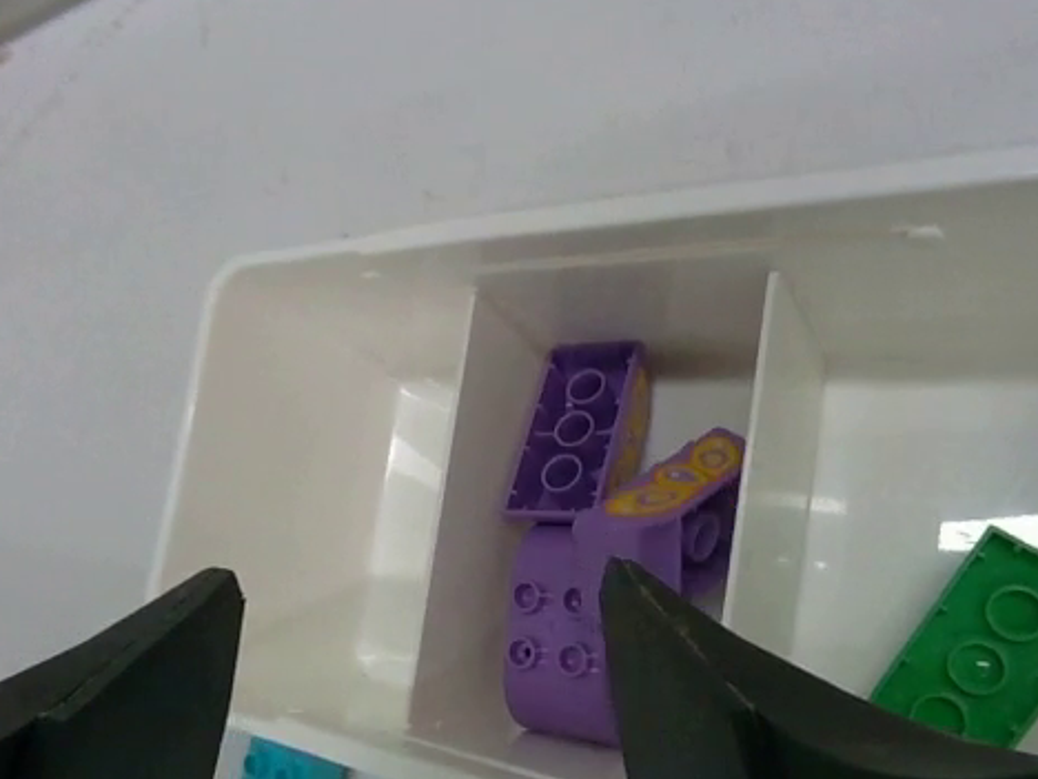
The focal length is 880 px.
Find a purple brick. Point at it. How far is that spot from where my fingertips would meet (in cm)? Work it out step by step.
Where the fingertips would meet: pixel (419, 584), depth ~ 14.9 cm
Purple brick: pixel (586, 431), depth ~ 27.3 cm
Ahead = object depth - fingertip depth = 27.3 - 14.9 = 12.4 cm
Right of the fingertips ~ 4.8 cm
Down from the fingertips ~ -3.1 cm
Straight-line distance = sqrt(ahead**2 + right**2 + down**2) = sqrt(12.4**2 + 4.8**2 + (-3.1)**2) = 13.7 cm
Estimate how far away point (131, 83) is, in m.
0.52
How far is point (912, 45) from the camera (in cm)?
26.7
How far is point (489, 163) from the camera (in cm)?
35.1
